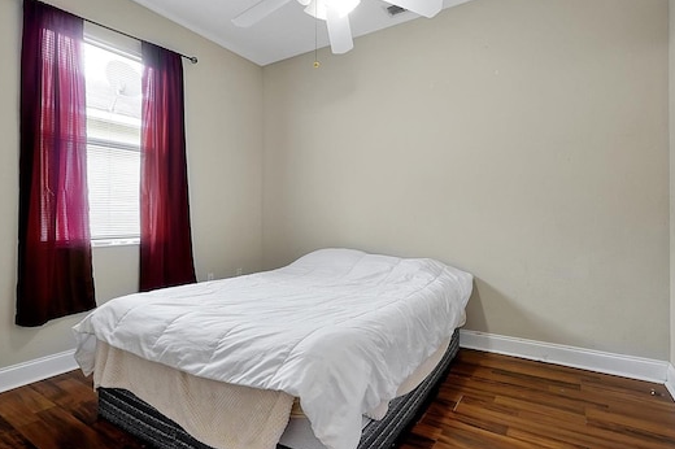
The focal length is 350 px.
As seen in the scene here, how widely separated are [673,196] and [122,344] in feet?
10.0

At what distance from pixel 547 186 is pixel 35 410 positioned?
11.1 feet

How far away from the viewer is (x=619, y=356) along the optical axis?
226cm

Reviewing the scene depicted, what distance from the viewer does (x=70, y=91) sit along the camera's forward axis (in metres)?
2.35

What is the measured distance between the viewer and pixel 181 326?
139cm

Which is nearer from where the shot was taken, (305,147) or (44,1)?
(44,1)

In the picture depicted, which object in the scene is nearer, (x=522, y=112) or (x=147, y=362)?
(x=147, y=362)

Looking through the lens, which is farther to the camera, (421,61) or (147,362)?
(421,61)

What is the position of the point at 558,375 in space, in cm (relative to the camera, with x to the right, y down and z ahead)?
(143, 98, 225)

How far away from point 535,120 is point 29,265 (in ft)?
11.3

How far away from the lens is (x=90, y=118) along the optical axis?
2501mm

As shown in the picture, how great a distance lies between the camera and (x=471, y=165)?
2779 millimetres

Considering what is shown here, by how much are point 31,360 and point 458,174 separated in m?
3.21

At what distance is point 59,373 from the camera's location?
7.38ft

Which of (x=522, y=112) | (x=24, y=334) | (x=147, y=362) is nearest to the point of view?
(x=147, y=362)

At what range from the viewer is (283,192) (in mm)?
3770

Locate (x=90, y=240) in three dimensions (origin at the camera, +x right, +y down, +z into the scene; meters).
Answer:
(-1.72, 0.12, 2.43)

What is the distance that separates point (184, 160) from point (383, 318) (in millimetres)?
2328

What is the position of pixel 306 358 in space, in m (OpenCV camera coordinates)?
(-0.10, 0.43, 1.09)

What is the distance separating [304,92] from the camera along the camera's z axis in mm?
3650

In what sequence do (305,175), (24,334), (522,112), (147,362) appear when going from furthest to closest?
(305,175) > (522,112) > (24,334) > (147,362)

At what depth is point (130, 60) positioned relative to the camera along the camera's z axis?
277cm

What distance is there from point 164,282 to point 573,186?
3.15m
